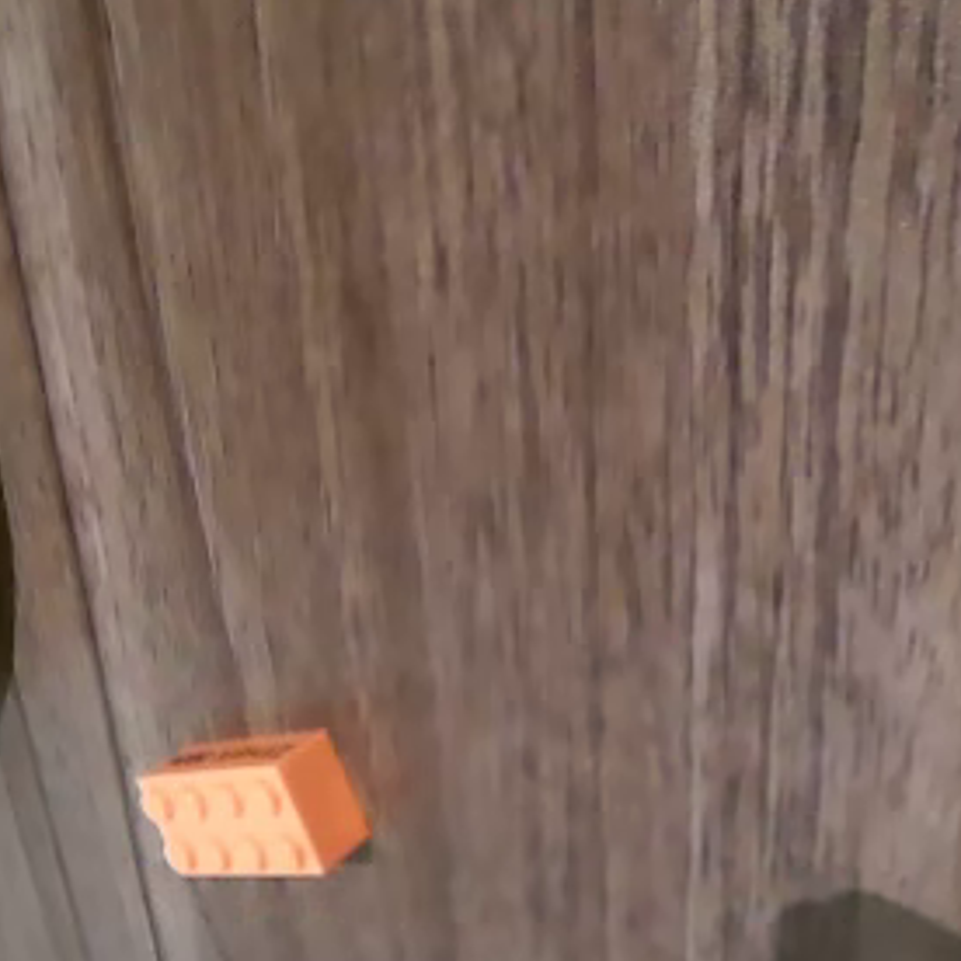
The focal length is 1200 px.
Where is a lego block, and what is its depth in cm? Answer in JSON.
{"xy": [262, 802], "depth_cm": 17.3}
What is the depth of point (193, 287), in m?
0.157
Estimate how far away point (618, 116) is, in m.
0.114
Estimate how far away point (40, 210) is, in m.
0.169
